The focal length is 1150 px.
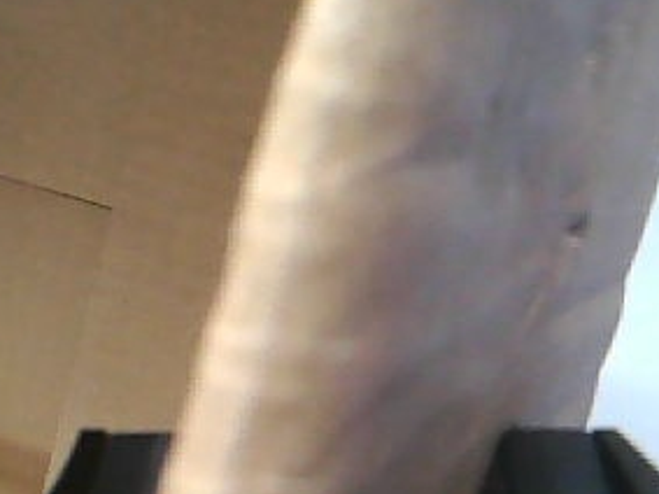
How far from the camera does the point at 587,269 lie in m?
0.147

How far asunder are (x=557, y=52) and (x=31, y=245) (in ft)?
0.924

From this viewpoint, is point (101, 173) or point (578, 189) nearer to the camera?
point (578, 189)

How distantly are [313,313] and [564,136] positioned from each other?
0.164 ft

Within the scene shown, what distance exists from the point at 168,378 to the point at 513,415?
0.763ft

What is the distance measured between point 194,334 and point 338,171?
0.887 feet

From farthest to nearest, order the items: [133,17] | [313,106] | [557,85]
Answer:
1. [133,17]
2. [557,85]
3. [313,106]

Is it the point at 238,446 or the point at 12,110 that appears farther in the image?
the point at 12,110

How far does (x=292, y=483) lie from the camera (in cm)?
7.0

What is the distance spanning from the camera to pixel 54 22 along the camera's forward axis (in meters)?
0.347

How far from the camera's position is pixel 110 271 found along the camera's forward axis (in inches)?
13.64

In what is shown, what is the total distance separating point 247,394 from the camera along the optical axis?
0.226 feet

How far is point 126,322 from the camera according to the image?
344mm

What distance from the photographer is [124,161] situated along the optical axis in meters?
0.342

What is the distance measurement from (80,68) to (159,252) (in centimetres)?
6.1

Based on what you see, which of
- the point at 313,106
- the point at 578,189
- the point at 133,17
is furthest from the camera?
the point at 133,17

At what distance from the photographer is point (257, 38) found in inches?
12.62

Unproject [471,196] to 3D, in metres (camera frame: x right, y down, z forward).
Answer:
(0.010, -0.004, 0.082)

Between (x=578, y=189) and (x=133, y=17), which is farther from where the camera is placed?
(x=133, y=17)

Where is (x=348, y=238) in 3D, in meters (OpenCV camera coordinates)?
(0.001, 0.000, 0.069)

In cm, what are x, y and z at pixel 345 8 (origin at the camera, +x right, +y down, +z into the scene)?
(0.1, -1.4, 6.7)

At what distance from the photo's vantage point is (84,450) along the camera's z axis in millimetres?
105
